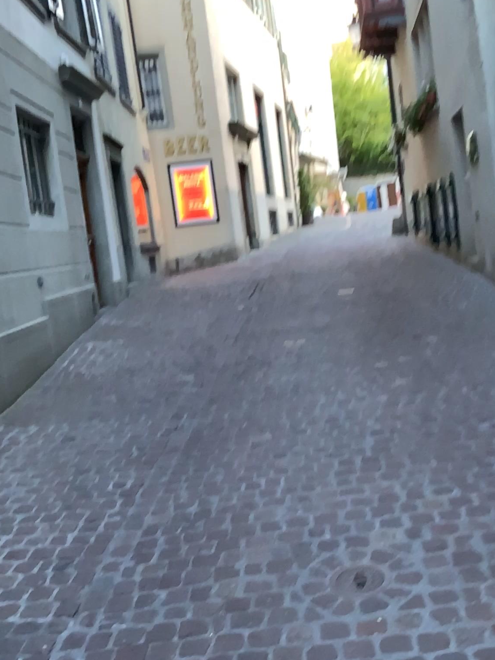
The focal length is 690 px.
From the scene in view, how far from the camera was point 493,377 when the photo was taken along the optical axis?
391cm

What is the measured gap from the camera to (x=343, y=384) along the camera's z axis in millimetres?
4279

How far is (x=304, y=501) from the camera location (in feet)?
9.36

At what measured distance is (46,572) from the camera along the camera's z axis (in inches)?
104

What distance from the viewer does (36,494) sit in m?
3.35

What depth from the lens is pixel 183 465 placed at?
3.47m

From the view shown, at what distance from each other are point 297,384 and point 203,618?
236 cm

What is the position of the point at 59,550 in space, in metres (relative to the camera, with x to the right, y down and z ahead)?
(-0.75, 0.89, 2.80)

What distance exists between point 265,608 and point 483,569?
69 centimetres

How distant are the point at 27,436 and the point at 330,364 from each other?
6.59ft

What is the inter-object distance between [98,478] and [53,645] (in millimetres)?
1281

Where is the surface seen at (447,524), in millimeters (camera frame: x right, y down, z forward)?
(708, 688, 2466)

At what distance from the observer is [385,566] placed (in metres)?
2.29

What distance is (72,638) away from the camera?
7.33 feet

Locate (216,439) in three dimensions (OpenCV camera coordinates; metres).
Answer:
(-0.17, 0.59, 3.75)

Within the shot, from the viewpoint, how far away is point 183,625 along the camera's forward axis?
2.20m
